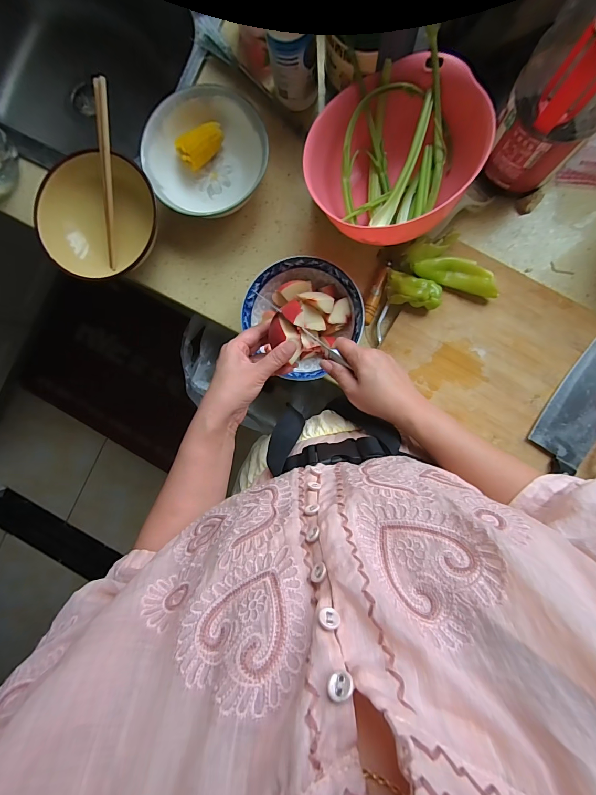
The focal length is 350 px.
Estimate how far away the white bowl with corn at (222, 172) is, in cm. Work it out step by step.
Edge pixels: (203, 84), (203, 218)
True span: about 20.0 cm
Apparent span = 218 - 84 = 134 px
Distance = focal length * true span / apparent span = 350 * 20.0 / 134 = 52.2 cm
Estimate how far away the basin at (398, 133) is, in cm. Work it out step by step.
Edge pixels: (321, 211), (482, 87)
True span: about 27.1 cm
Apparent span = sqrt((482 - 321)^2 + (211 - 87)^2) = 203 px
Distance = focal length * true span / apparent span = 350 * 27.1 / 203 = 46.7 cm
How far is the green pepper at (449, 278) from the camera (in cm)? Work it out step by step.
Edge pixels: (412, 265), (498, 291)
True span: about 12.6 cm
Apparent span = sqrt((498 - 412)^2 + (291 - 265)^2) = 90 px
Distance = focal length * true span / apparent span = 350 * 12.6 / 90 = 49.0 cm
